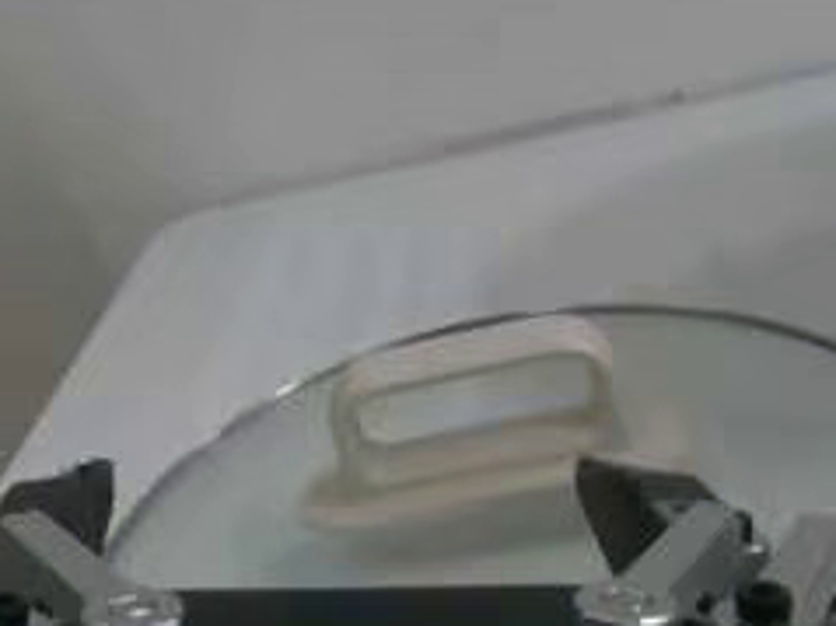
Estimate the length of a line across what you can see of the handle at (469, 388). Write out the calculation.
True span ≈ 4.1 cm
Edge pixels: (461, 334), (482, 469)
Apparent span = sqrt((482 - 461)^2 + (469 - 334)^2) = 137 px
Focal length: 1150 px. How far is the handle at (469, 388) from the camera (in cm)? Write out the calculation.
Depth = focal length * true span / apparent span = 1150 * 4.1 / 137 = 34.4 cm
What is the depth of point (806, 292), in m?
0.452
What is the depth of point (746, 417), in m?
0.386
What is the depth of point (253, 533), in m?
0.400
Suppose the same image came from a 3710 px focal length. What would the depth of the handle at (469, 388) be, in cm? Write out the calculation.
Depth = focal length * true span / apparent span = 3710 * 4.1 / 137 = 111.0 cm
